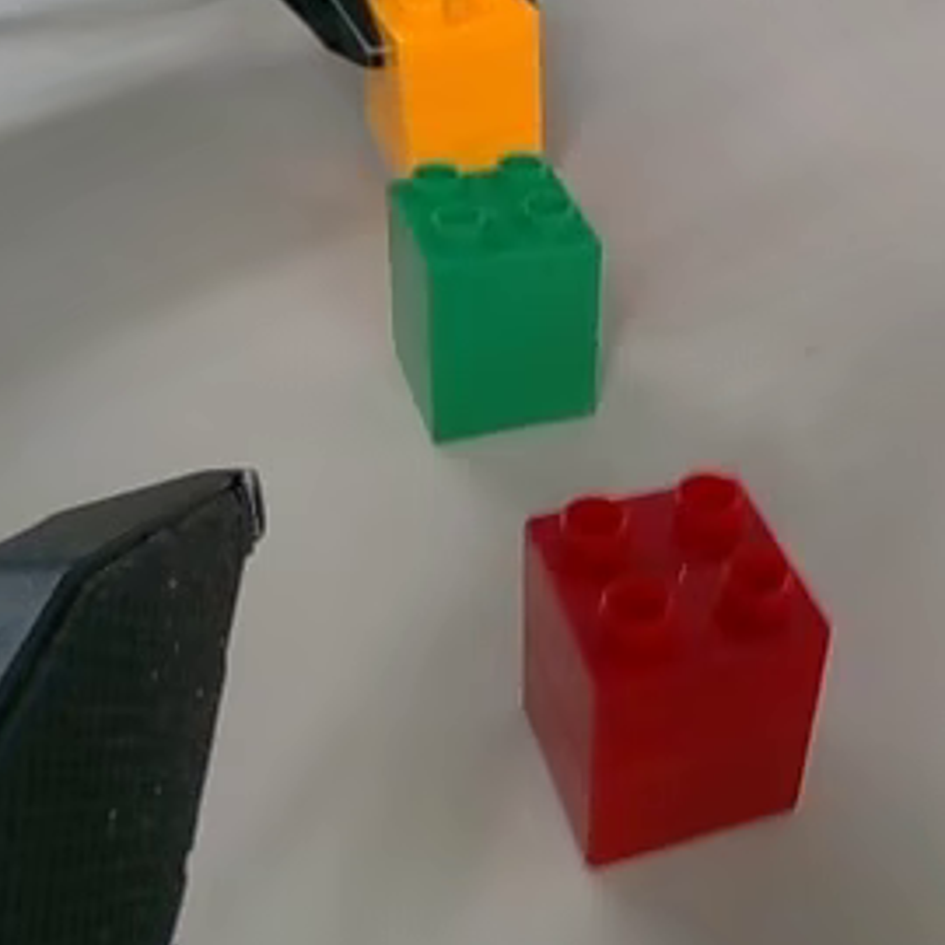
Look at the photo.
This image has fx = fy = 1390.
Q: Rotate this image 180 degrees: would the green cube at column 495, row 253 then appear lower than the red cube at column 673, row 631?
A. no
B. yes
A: B
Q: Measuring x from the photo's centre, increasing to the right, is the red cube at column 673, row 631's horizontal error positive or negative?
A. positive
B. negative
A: A
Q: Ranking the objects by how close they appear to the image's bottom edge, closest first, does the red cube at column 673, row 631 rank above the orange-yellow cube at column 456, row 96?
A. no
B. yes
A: B
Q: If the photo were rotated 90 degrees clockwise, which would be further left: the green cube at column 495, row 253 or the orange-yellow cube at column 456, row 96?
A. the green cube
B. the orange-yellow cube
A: A
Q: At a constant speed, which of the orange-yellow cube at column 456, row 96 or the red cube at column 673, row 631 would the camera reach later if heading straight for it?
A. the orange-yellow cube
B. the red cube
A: A
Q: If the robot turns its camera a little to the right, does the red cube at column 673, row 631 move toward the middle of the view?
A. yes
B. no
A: A
